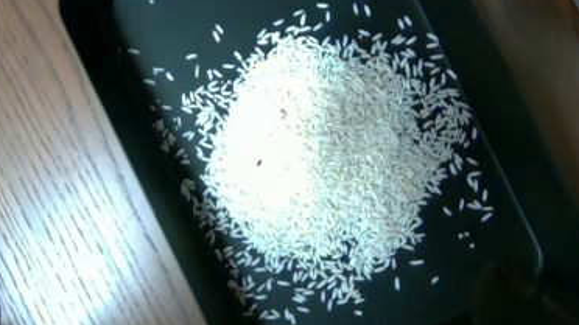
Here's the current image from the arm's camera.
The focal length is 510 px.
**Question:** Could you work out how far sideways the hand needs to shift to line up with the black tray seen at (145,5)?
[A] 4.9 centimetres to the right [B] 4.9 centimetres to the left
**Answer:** B

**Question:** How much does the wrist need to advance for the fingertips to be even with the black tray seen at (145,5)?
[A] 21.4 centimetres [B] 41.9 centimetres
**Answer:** A

